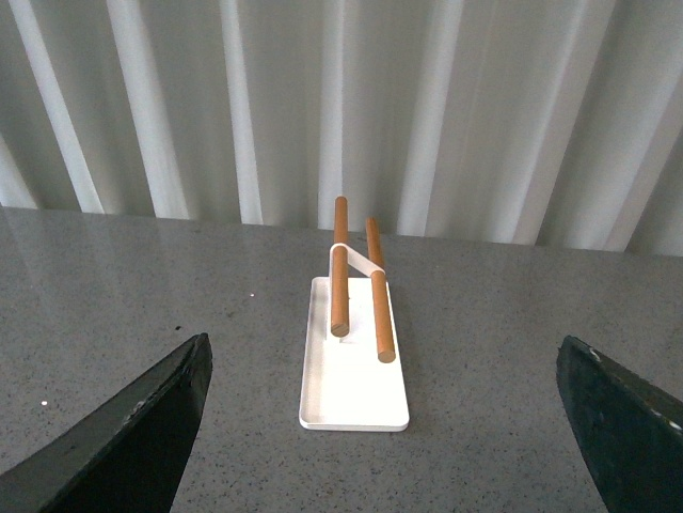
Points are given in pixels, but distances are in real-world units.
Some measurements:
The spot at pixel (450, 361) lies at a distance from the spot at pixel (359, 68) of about 16.1 in.
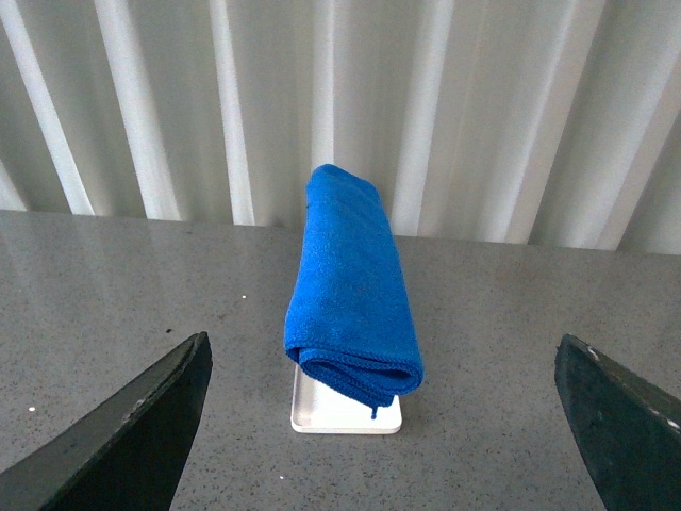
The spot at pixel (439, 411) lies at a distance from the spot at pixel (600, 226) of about 18.7 in.
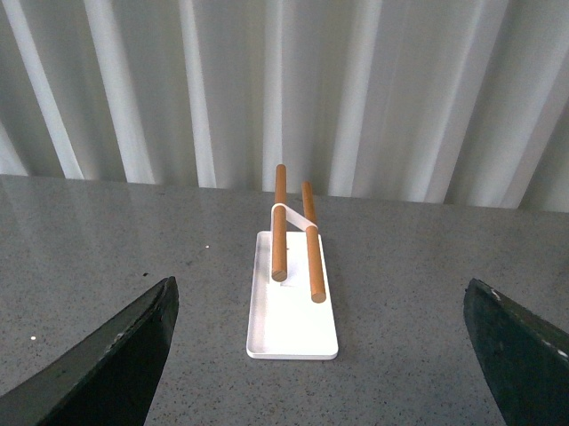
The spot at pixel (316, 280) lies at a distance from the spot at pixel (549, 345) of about 11.3 in.
